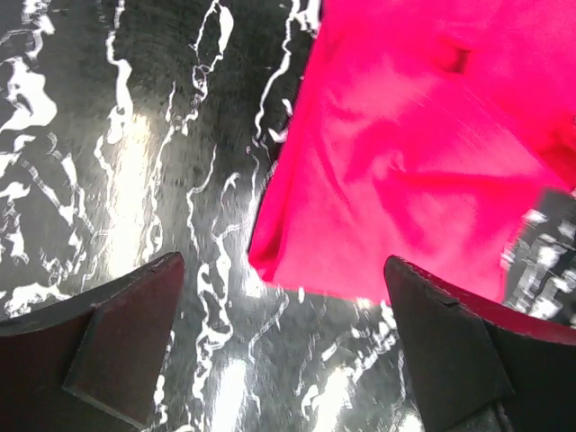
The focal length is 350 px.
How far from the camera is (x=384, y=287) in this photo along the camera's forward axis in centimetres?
27.0

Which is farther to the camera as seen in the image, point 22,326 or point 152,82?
point 152,82

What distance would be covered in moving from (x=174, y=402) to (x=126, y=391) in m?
0.25

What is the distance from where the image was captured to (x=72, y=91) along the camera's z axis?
0.22 meters

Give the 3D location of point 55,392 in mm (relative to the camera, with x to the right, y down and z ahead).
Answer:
(-46, 34, 69)

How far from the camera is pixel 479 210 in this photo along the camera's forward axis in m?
0.27

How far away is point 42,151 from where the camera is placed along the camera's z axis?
0.23 meters

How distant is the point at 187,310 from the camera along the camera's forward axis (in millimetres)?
284

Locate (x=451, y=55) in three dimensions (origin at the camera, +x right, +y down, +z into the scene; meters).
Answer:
(0.110, -0.111, 0.236)

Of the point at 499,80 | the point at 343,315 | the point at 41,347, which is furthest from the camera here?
the point at 343,315

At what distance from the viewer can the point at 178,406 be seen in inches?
12.26

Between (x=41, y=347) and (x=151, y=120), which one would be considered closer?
(x=41, y=347)

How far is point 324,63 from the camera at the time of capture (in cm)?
22.9

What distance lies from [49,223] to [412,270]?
0.799 feet

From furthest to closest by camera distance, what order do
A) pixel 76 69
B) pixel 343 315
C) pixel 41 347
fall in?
pixel 343 315 → pixel 76 69 → pixel 41 347

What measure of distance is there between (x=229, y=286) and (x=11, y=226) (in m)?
0.16

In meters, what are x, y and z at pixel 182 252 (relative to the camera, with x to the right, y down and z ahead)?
(-0.082, 0.025, 0.267)

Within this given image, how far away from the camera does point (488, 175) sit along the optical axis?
24.9cm

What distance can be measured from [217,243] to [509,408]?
0.23 metres

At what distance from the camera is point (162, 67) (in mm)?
227

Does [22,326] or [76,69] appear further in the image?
[76,69]

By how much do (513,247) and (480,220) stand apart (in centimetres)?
8.5

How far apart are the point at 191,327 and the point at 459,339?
24.4 cm
